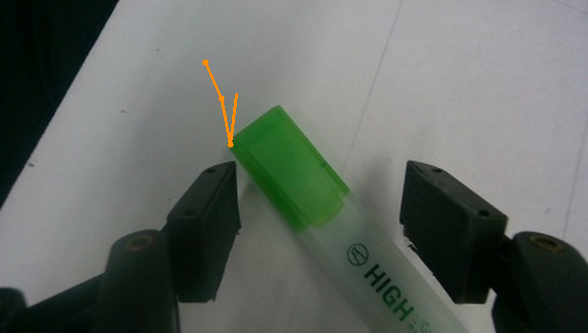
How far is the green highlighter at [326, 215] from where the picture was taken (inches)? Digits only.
4.0
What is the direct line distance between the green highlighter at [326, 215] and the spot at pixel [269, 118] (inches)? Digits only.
1.5
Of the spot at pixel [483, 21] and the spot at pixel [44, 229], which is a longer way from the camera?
spot at pixel [483, 21]
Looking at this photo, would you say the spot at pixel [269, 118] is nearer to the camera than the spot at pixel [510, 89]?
Yes
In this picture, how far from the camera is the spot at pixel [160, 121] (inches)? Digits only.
4.6
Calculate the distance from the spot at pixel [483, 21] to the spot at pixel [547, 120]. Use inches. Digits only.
2.0
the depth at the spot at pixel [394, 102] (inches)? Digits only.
4.9
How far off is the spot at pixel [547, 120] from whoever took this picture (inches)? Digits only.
5.0
